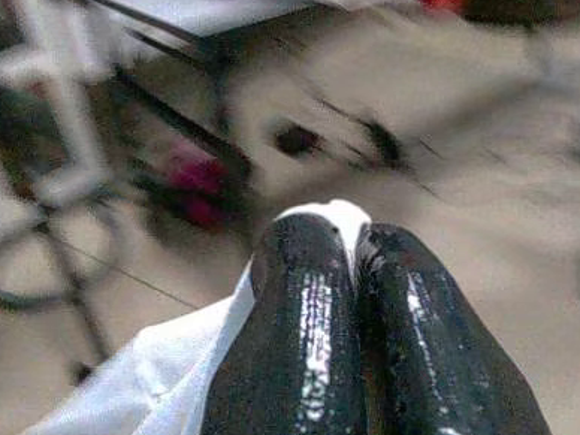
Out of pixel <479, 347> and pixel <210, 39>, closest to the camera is pixel <479, 347>.
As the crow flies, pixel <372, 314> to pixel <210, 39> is 686 mm.
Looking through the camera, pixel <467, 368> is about 63 mm away.
